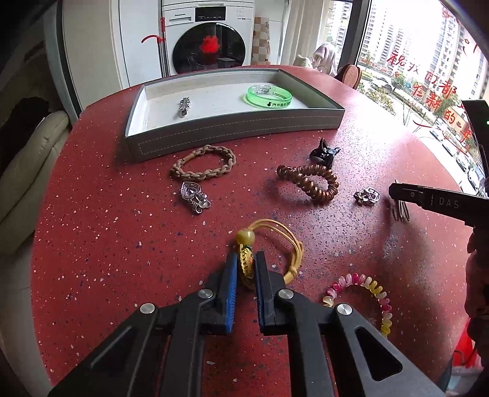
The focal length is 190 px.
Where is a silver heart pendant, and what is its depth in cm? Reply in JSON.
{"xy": [192, 194], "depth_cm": 15.6}
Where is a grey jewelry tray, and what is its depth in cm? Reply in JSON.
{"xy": [232, 128], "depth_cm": 19.6}
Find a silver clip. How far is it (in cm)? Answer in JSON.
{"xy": [183, 107], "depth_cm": 23.5}
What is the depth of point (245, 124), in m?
0.197
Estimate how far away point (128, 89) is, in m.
0.348
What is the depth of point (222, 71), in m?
0.300
